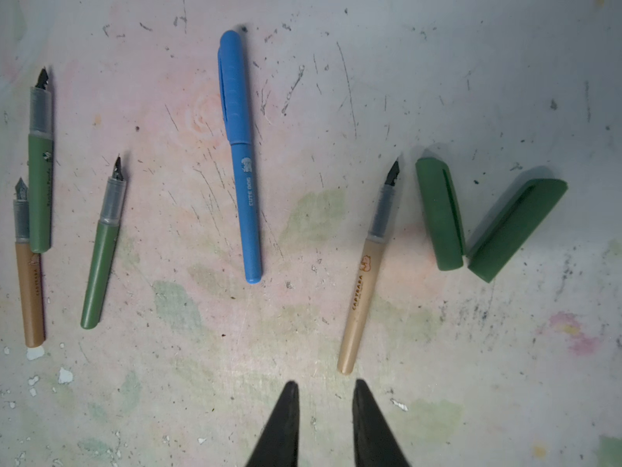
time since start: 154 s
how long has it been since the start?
154 seconds

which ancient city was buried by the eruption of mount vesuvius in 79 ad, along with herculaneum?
pompeii

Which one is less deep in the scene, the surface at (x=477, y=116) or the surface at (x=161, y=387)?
surface at (x=477, y=116)

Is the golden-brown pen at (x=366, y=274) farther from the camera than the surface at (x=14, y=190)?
no

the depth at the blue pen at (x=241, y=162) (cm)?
16.1

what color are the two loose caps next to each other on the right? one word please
green

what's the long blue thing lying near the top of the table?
it's a blue pen with its cap on.

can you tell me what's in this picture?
several fountain pens, a capped blue pen and two loose green pen caps are lying on a scratched, paint-stained pale surface, with dark gripper fingers at the bottom edge.

